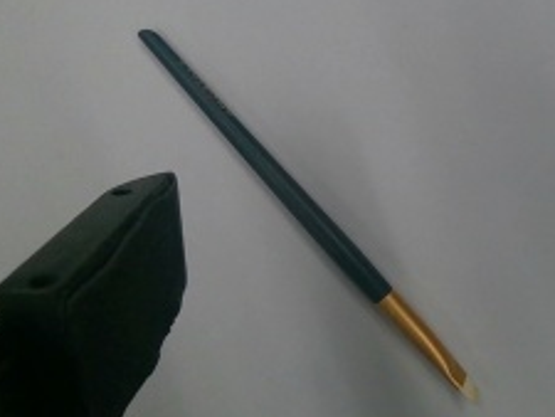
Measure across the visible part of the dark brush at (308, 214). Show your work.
True size ≈ 15.3 cm
Endpoints: (141, 31), (474, 395)
Apparent size = √((474 − 141)² + (395 − 31)²) = 493 px
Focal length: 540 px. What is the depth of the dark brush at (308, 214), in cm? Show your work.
Depth = focal length × true size / apparent size = 540 × 15.3 / 493 = 16.8 cm
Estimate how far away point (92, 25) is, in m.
0.167
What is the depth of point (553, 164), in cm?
17.4
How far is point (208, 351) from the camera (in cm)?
16.1
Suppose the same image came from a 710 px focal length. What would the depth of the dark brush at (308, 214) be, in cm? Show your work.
Depth = focal length × true size / apparent size = 710 × 15.3 / 493 = 22.0 cm
